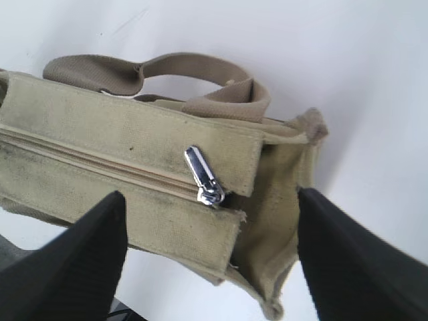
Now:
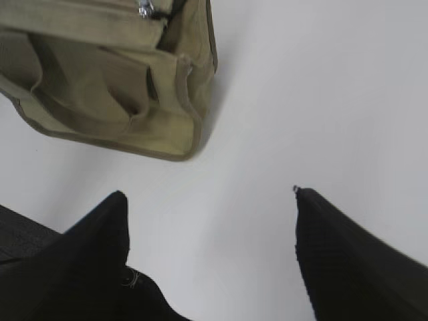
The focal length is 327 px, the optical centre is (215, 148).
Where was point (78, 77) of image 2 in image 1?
hidden
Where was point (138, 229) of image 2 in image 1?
out of view
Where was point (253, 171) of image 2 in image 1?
hidden
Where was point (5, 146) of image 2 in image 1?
hidden
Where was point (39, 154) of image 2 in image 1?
hidden
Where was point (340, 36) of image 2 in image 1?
out of view
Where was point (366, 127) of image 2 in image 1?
out of view
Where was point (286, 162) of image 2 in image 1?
hidden
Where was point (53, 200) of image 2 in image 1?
[132, 289]
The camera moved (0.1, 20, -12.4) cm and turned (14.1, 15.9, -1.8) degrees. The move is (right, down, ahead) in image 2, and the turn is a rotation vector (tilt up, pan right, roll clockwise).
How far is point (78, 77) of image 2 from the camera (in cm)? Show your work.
In image 1: hidden, so can't triangulate
Depth by eye ≈ 34.0 cm
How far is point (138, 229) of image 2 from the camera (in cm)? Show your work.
In image 1: out of view, so can't triangulate
Depth by eye ≈ 43.1 cm
